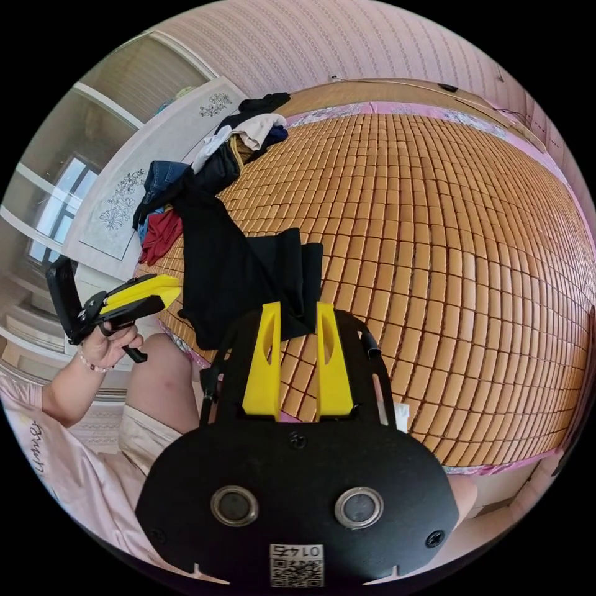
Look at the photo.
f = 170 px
the depth at the point at column 252, row 160 (cm)? Just the number.
41.4

The point at column 370, row 162 to the point at column 297, row 395, how far (cm)? Just the number.
40.7

distance from the point at column 433, row 349 to the point at column 252, row 160 (cm)? Just the number.
61.7

What distance separates the point at column 433, row 349 from the camera (cm)? Just the number.
14.5

70 cm — is the point at column 201, row 295 closer than that to the camera? Yes or no?
yes

Is the camera more than 20 cm away from the point at column 370, row 162? Yes or no?
yes

The point at column 297, row 395 or the point at column 167, row 334: which one is nearer the camera?
point at column 297, row 395

Please estimate how far the point at column 201, row 295 lies from the point at column 167, row 334. [cm] Just the number.
18.7

